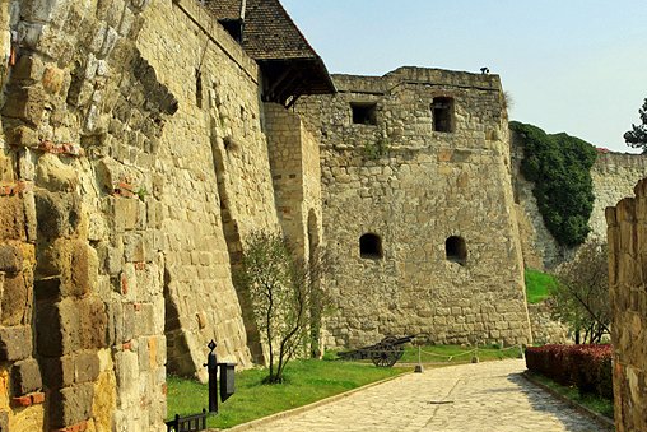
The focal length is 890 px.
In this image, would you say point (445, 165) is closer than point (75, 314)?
No

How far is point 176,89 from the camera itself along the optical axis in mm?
16431

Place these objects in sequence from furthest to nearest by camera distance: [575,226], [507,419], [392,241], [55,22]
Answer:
[575,226] → [392,241] → [507,419] → [55,22]

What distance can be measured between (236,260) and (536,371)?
6.84 meters

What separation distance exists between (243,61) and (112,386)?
16.2m

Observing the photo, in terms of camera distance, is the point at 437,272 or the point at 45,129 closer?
the point at 45,129

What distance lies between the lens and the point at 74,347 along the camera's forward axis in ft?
17.4

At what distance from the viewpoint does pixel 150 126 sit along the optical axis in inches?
292

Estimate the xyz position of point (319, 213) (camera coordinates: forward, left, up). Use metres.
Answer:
(26.68, 0.13, 0.08)

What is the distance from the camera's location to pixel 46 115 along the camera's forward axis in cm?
521

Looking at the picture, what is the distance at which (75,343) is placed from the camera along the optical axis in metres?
5.33

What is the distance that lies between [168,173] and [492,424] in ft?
23.9

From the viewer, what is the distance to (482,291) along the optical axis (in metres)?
28.6

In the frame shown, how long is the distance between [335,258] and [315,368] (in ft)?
25.1

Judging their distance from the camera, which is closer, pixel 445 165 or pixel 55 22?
pixel 55 22

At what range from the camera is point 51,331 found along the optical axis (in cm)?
516

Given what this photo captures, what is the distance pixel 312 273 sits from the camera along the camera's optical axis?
841 inches

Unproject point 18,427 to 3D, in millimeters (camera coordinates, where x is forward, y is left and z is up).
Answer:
(4647, 1553, -1076)

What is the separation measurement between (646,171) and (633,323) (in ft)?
128

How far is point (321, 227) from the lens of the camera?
2693cm

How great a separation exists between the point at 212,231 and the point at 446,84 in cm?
1387

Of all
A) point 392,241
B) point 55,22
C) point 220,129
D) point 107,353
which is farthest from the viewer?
point 392,241

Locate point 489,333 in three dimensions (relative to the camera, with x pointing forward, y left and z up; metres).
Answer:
(28.59, -5.35, -3.77)
